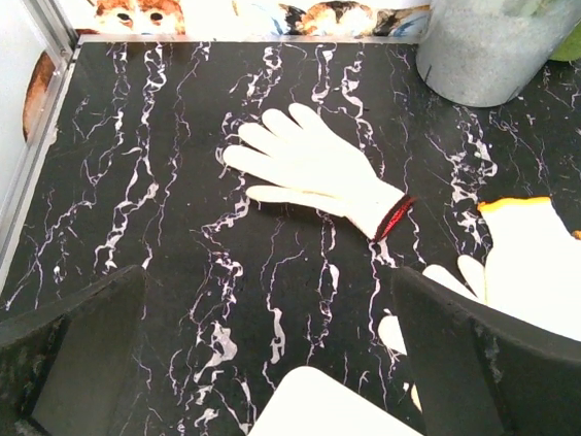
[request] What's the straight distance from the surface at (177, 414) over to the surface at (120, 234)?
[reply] A straight line from the surface at (177, 414) to the surface at (120, 234) would be 19.7 cm long.
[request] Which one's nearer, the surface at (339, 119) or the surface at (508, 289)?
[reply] The surface at (339, 119) and the surface at (508, 289) differ in depth, and the closer of them is the surface at (508, 289).
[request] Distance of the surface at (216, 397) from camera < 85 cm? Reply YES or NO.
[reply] YES
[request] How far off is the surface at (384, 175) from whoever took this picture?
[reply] Looking through the camera, the surface at (384, 175) is about 47.0 cm away.
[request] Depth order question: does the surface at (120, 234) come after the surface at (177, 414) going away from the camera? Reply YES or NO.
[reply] YES
